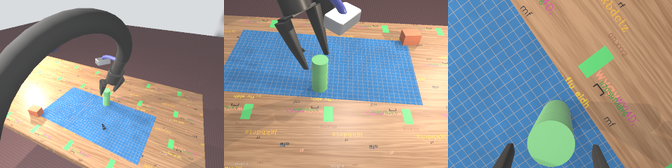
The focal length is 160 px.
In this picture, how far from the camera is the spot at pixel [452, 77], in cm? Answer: 19.8
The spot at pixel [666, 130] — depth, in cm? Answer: 19.8
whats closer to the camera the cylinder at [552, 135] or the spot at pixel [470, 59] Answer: cylinder at [552, 135]
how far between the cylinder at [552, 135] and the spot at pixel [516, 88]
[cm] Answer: 10.1
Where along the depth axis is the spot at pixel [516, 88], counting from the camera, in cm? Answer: 19.7
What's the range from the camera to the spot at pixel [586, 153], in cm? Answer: 20.2
